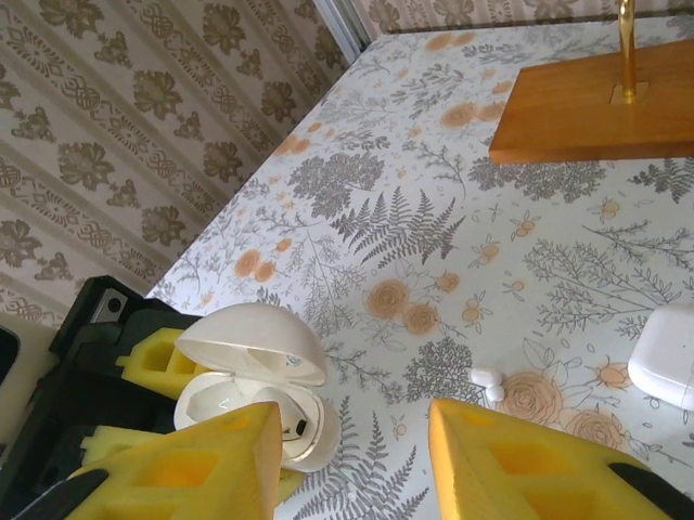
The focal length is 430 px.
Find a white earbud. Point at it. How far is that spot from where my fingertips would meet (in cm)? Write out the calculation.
Where the fingertips would meet: pixel (355, 420), depth ≈ 9.3 cm
White earbud: pixel (293, 417), depth ≈ 10.9 cm
Ahead = object depth - fingertip depth = 10.9 - 9.3 = 1.6 cm
Right of the fingertips ≈ -1.6 cm
Down from the fingertips ≈ 0.5 cm
Straight-line distance = √(ahead² + right² + down²) = √(1.6² + (-1.6)² + 0.5²) = 2.3 cm
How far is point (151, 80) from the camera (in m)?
0.596
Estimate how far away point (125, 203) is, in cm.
62.7
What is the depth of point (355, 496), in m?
0.301
